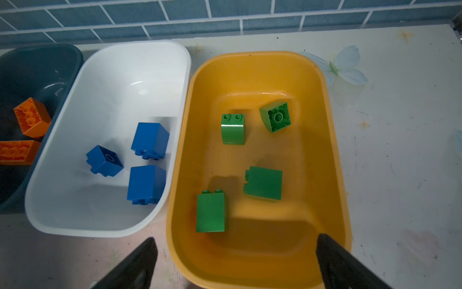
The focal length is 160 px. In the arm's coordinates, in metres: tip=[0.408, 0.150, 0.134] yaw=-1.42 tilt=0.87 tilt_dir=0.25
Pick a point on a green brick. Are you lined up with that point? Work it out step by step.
Green brick: pixel (263, 186)
Where the gripper would land if it went straight down: (244, 233)
Offset right in the image: about 0.025 m
Offset up in the image: about 0.048 m
Image right, in the arm's axes = (cos(yaw), sin(yaw)) = (cos(-1.42), sin(-1.42)) = (0.150, -0.989)
Image up, in the arm's axes = (-sin(yaw), cos(yaw)) = (0.989, 0.150)
Move = offset right * image right + offset up * image up = 0.025 * (0.150, -0.989) + 0.048 * (0.989, 0.150) = (0.051, -0.018) m
Target = tip + move = (0.408, 0.150) + (0.051, -0.018) = (0.459, 0.132) m
Distance to move = sqrt(0.051^2 + (-0.018)^2) = 0.054 m
Lined up (within 0.02 m)? 0.054 >= 0.02, so no
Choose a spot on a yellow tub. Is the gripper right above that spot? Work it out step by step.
Yellow tub: pixel (262, 254)
Where the gripper would land if it went straight down: (244, 233)
Offset right in the image: about 0.021 m
Offset up in the image: about -0.020 m
Image right, in the arm's axes = (cos(yaw), sin(yaw)) = (cos(-1.42), sin(-1.42)) = (0.150, -0.989)
Image up, in the arm's axes = (-sin(yaw), cos(yaw)) = (0.989, 0.150)
Move = offset right * image right + offset up * image up = 0.021 * (0.150, -0.989) + (-0.020) * (0.989, 0.150) = (-0.017, -0.024) m
Target = tip + move = (0.408, 0.150) + (-0.017, -0.024) = (0.391, 0.126) m
Distance to move = sqrt((-0.017)^2 + (-0.024)^2) = 0.029 m
Lined up (within 0.02 m)? 0.029 >= 0.02, so no
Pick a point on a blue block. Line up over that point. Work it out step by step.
Blue block: pixel (103, 160)
Where the gripper would land if it went straight down: (244, 233)
Offset right in the image: about -0.184 m
Offset up in the image: about 0.085 m
Image right, in the arm's axes = (cos(yaw), sin(yaw)) = (cos(-1.42), sin(-1.42)) = (0.150, -0.989)
Image up, in the arm's axes = (-sin(yaw), cos(yaw)) = (0.989, 0.150)
Move = offset right * image right + offset up * image up = -0.184 * (0.150, -0.989) + 0.085 * (0.989, 0.150) = (0.056, 0.195) m
Target = tip + move = (0.408, 0.150) + (0.056, 0.195) = (0.464, 0.345) m
Distance to move = sqrt(0.056^2 + 0.195^2) = 0.203 m
Lined up to begin with (within 0.02 m)? 0.203 >= 0.02, so no
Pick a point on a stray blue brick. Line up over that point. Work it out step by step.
Stray blue brick: pixel (151, 134)
Where the gripper would land if it went straight down: (244, 233)
Offset right in the image: about -0.122 m
Offset up in the image: about 0.116 m
Image right, in the arm's axes = (cos(yaw), sin(yaw)) = (cos(-1.42), sin(-1.42)) = (0.150, -0.989)
Image up, in the arm's axes = (-sin(yaw), cos(yaw)) = (0.989, 0.150)
Move = offset right * image right + offset up * image up = -0.122 * (0.150, -0.989) + 0.116 * (0.989, 0.150) = (0.096, 0.138) m
Target = tip + move = (0.408, 0.150) + (0.096, 0.138) = (0.504, 0.288) m
Distance to move = sqrt(0.096^2 + 0.138^2) = 0.168 m
Lined up to begin with (within 0.02 m)? 0.168 >= 0.02, so no
